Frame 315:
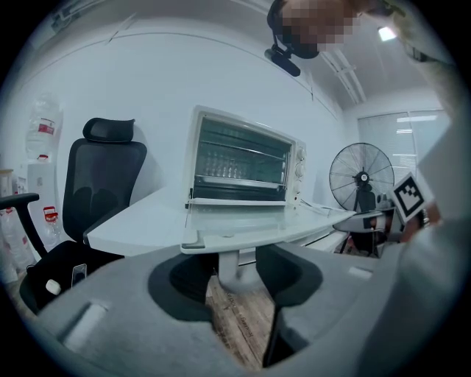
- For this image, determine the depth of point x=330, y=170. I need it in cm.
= 101.7
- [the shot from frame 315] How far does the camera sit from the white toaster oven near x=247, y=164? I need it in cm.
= 34.6
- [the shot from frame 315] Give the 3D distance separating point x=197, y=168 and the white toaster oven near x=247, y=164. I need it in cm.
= 15.3
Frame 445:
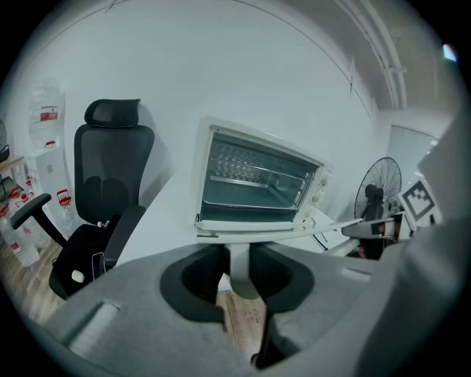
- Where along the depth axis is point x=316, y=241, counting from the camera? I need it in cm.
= 32.4
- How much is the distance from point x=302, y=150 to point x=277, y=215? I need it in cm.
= 21.3
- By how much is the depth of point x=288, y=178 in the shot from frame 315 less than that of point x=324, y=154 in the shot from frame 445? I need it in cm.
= 48.7
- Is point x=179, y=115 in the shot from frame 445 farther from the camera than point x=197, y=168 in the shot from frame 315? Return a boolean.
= True
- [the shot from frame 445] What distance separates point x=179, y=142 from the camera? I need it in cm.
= 57.1
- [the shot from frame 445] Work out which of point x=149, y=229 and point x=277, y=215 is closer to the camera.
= point x=149, y=229
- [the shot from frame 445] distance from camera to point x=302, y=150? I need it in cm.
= 23.8
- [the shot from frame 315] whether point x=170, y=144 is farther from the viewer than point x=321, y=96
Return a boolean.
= False
